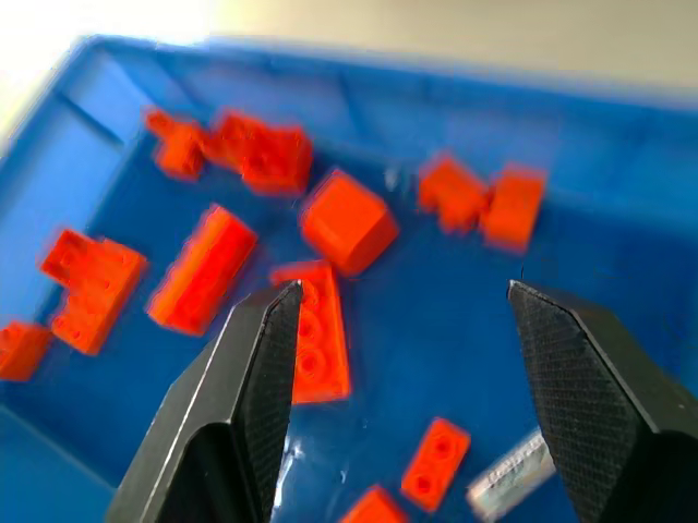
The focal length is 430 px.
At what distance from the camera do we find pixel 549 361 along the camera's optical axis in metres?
0.083

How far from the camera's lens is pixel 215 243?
217 millimetres

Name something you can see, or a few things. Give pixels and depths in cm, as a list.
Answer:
- battery (512, 473): 15.8 cm

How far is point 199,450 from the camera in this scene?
0.190ft

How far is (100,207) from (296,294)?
0.794ft

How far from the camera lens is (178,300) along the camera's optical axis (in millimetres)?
211

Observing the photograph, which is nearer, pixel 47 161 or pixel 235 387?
pixel 235 387

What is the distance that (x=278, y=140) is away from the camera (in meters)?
0.230

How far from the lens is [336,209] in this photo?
0.657ft

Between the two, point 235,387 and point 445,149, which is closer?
point 235,387

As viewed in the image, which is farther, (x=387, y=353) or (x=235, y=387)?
(x=387, y=353)

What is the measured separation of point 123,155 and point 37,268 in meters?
0.089

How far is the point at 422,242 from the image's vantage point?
0.206 m

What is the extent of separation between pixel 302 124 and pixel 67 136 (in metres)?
0.147

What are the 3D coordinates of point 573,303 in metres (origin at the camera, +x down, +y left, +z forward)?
(0.008, -0.042, 0.079)

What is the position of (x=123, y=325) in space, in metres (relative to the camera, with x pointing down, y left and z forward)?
(0.037, 0.126, 0.245)

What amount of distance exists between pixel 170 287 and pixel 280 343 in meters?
0.151

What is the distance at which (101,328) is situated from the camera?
0.790ft
